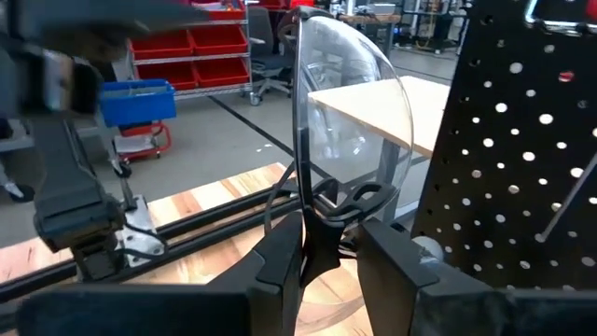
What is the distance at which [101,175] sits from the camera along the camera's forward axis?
207.4 centimetres

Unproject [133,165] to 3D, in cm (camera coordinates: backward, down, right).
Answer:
(-220.6, -3.1, -122.9)

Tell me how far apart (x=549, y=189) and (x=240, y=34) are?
336.9 centimetres

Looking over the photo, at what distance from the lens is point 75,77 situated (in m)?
0.173

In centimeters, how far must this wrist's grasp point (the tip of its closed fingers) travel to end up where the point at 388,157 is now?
3.4

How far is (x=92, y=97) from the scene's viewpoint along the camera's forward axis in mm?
190

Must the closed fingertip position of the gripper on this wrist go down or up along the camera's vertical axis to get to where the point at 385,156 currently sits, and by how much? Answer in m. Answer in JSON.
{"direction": "up", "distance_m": 0.024}

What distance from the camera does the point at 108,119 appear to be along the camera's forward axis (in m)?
2.061

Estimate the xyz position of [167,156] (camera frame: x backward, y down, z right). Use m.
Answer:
(-2.342, -0.106, -1.039)

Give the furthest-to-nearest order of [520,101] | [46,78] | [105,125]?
[105,125] → [520,101] → [46,78]

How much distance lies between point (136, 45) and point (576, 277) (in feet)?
10.961

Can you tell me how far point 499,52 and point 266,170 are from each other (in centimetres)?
57.7

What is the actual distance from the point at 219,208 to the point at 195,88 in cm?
290.9

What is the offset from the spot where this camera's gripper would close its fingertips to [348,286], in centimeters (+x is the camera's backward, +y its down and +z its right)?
(-33.6, 15.4, 6.1)

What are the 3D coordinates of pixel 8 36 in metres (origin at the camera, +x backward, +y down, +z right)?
(-0.145, -0.065, -0.142)

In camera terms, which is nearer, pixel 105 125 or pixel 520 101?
pixel 520 101

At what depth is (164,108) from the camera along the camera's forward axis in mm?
2211

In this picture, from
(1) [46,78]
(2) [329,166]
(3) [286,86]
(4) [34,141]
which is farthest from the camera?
(3) [286,86]

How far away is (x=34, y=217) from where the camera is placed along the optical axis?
1.142 ft

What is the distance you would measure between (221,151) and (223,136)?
27.3 centimetres

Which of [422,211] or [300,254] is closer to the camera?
[300,254]

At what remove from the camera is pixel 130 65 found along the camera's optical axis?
2.846 m

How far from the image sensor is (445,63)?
4451 millimetres

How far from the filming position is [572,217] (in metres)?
0.181

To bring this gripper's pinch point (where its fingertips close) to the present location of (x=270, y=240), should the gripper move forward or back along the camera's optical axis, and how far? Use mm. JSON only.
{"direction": "back", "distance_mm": 30}

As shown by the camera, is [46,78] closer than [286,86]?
Yes
